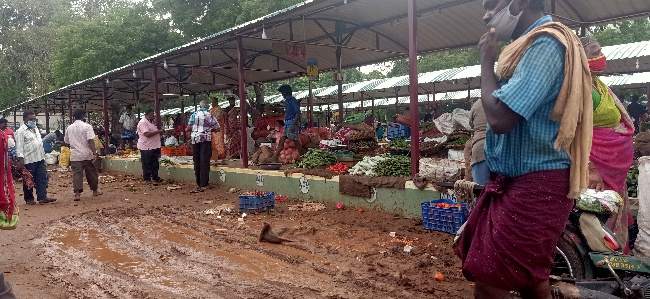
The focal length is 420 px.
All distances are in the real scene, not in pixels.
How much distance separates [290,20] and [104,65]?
16.2 meters

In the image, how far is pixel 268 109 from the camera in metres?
13.3

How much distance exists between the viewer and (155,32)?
70.6 feet

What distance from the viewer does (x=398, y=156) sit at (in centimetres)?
705

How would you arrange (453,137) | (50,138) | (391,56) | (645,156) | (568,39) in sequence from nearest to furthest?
(568,39) → (645,156) → (453,137) → (391,56) → (50,138)

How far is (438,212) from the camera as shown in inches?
213

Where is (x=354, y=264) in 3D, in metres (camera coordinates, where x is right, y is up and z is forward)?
(0.31, -1.23, 4.49)

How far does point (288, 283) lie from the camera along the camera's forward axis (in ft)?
13.2

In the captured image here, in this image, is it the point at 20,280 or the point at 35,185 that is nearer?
the point at 20,280

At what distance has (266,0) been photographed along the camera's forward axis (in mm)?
16750

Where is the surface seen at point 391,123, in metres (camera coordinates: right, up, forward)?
(1.84, 0.71, 11.65)

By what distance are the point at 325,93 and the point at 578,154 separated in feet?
76.1

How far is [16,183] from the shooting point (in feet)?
46.0

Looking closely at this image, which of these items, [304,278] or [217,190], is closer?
[304,278]

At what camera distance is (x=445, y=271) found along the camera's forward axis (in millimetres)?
4137

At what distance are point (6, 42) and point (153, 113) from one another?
22.1 meters

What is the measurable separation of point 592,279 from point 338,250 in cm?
263

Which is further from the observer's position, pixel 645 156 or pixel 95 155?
pixel 95 155

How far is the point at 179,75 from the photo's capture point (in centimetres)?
1633

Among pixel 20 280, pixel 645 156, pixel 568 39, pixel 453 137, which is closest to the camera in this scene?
pixel 568 39

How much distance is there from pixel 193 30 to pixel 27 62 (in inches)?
538

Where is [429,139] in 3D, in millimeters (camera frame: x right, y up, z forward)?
(1984, 184, 7988)

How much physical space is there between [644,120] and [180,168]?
1493 cm
